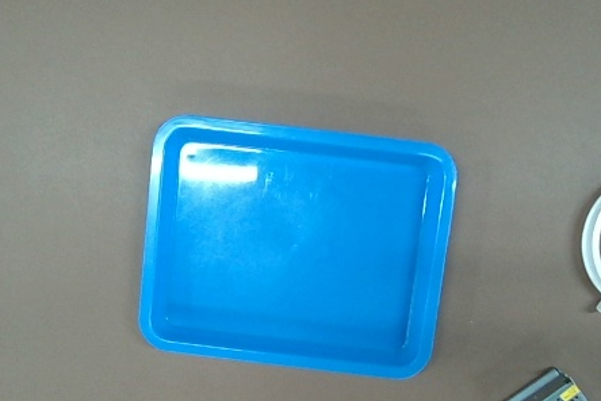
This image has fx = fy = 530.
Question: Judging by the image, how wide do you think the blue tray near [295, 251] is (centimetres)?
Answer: 33.4

